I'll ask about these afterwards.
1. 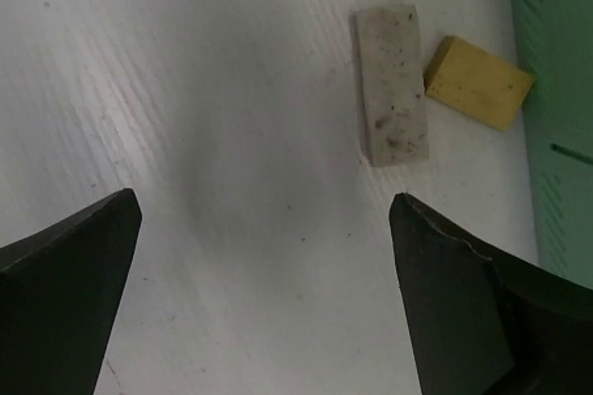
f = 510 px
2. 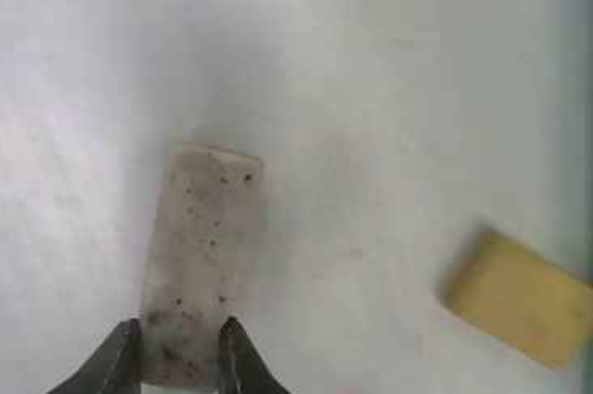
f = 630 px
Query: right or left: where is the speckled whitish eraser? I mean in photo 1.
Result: right
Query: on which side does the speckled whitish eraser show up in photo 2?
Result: left
